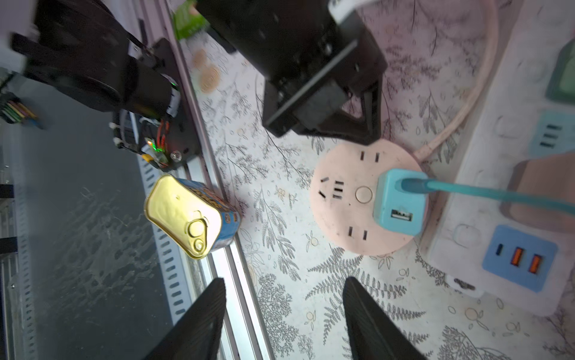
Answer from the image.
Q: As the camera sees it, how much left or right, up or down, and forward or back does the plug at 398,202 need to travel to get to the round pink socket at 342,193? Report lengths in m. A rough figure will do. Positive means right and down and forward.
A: (-0.02, +0.00, +0.06)
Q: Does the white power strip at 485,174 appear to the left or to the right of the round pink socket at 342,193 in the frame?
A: right
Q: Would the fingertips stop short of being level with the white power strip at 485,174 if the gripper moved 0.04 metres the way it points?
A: Yes.
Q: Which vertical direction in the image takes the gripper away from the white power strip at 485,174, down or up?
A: down
